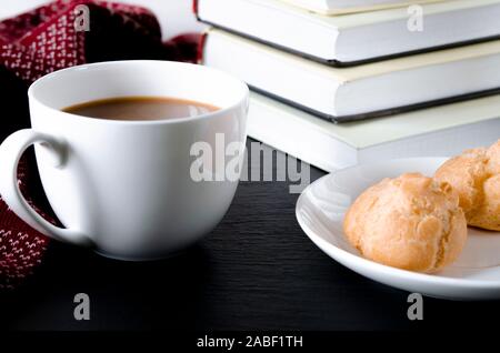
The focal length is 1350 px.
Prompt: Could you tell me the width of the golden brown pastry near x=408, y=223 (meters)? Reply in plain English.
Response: The golden brown pastry near x=408, y=223 is roughly 0.049 m across.

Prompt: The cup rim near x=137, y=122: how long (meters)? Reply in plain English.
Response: Measured along its longest side, the cup rim near x=137, y=122 is about 0.093 m.

